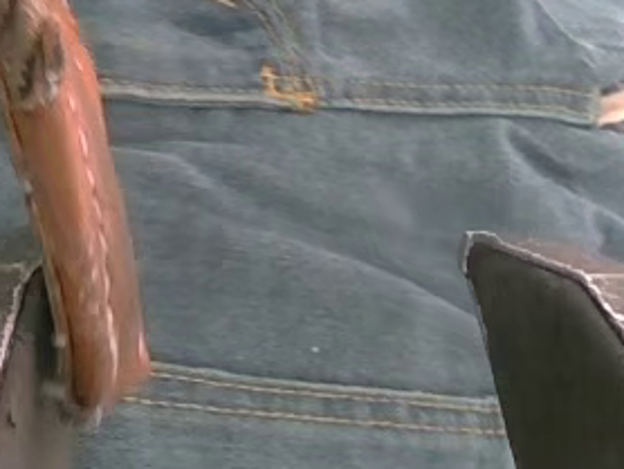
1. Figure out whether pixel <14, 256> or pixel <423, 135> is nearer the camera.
pixel <14, 256>
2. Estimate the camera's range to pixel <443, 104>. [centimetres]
about 26.3cm
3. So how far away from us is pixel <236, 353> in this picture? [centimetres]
about 20.2cm
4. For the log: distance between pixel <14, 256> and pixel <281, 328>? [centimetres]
about 13.6cm
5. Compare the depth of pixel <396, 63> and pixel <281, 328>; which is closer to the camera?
pixel <281, 328>
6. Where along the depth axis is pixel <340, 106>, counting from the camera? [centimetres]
about 24.2cm
